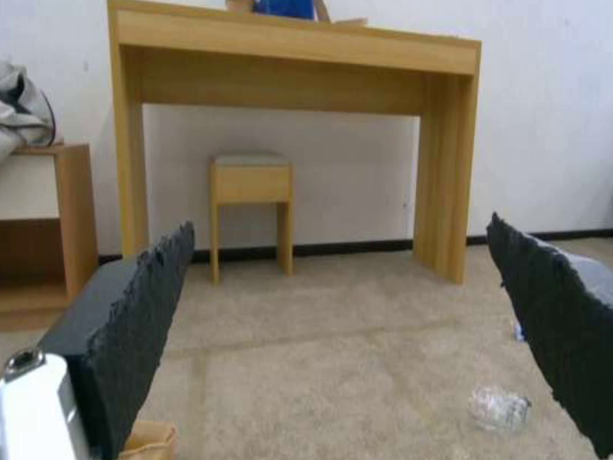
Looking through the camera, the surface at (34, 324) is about 3.8 feet away.
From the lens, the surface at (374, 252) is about 6.4 feet away.
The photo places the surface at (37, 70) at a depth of 5.0 feet.
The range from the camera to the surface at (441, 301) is 4.7 feet.
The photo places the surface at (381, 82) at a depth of 5.8 feet.
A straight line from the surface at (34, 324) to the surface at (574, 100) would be 9.4 feet long.
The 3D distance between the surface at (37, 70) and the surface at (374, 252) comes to 5.4 feet.
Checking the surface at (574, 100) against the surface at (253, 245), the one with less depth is the surface at (253, 245).
